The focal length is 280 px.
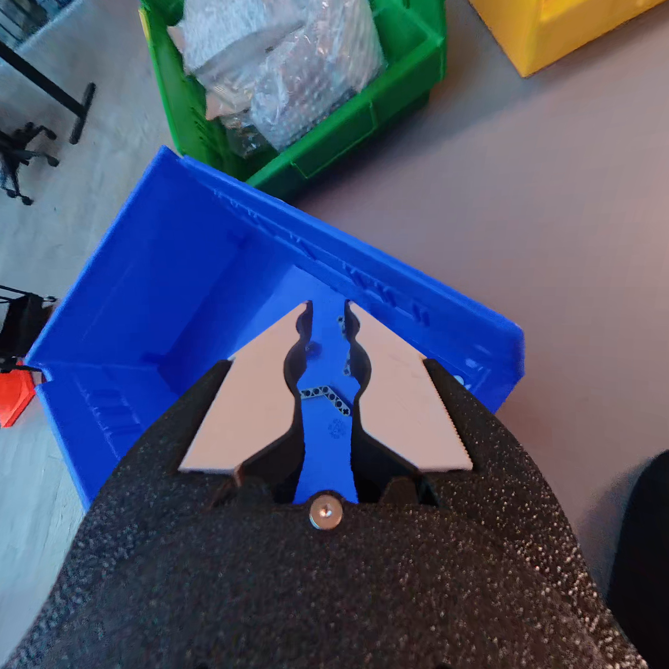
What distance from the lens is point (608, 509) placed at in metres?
0.155

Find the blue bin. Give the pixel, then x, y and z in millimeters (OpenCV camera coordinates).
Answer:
(152, 289), at (-175, -43, 270)

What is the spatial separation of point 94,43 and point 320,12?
414.5 cm

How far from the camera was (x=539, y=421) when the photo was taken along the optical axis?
0.176 metres

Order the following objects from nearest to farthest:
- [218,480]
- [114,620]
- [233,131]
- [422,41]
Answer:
[114,620], [218,480], [422,41], [233,131]

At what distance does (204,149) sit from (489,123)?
0.245 metres

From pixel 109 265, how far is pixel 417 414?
27.7cm

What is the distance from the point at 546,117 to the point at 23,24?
6.001m

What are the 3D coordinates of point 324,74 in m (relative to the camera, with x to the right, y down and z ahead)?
(-0.007, -0.184, 0.198)

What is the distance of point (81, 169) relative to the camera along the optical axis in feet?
7.070

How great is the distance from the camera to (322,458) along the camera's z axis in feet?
0.722

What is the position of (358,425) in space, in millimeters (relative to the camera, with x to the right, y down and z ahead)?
(6, 24, 73)

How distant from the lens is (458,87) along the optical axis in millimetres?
248

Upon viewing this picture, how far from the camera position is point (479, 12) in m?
0.247

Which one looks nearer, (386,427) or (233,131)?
(386,427)

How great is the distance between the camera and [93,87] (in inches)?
92.76

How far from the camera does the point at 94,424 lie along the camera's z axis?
21.5cm

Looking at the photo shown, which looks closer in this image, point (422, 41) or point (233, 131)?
point (422, 41)
